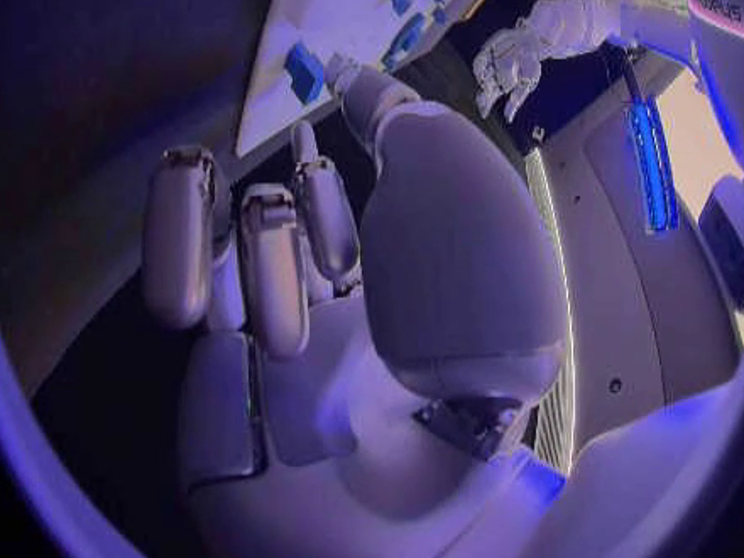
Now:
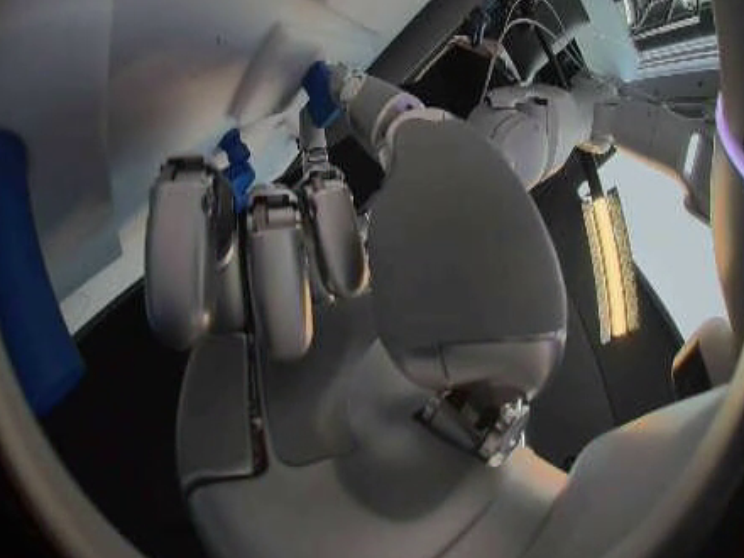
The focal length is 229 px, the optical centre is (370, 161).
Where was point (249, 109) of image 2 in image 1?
out of view
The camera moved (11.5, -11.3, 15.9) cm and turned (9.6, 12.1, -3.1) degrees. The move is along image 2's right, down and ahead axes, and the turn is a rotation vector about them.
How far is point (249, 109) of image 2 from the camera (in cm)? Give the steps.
In image 1: out of view, so can't triangulate
Depth by eye: about 10.4 cm
